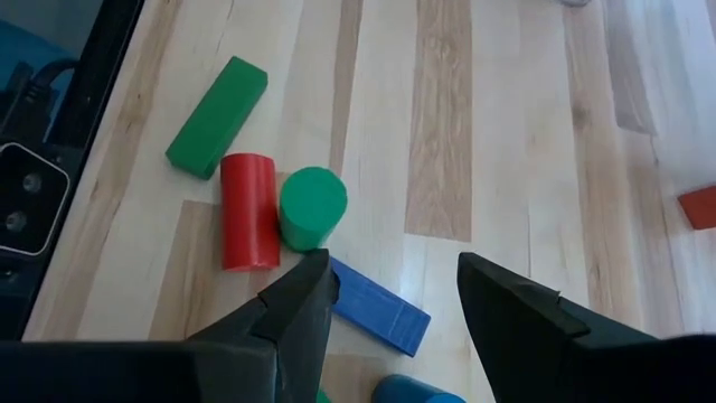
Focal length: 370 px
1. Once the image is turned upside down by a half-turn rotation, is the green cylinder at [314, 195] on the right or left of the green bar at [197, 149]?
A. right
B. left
B
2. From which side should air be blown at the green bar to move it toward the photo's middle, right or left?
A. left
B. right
A
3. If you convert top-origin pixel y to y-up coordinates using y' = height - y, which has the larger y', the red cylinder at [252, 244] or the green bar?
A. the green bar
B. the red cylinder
A
